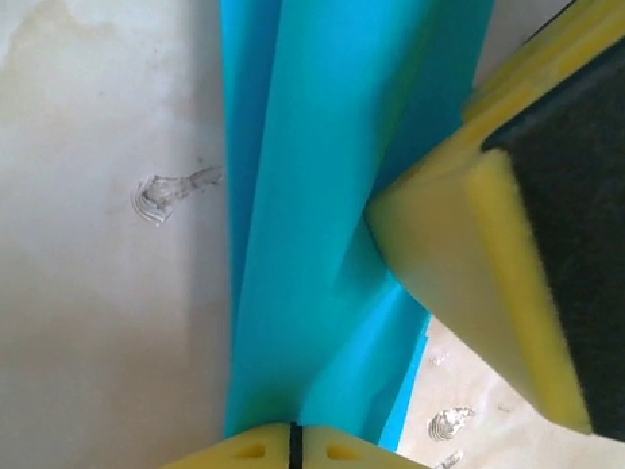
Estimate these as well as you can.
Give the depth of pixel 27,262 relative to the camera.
about 75 millimeters
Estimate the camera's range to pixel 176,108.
about 81 millimeters
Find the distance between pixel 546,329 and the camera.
about 55 millimeters
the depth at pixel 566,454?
about 121 millimeters
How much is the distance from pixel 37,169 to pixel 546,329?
about 69 millimeters
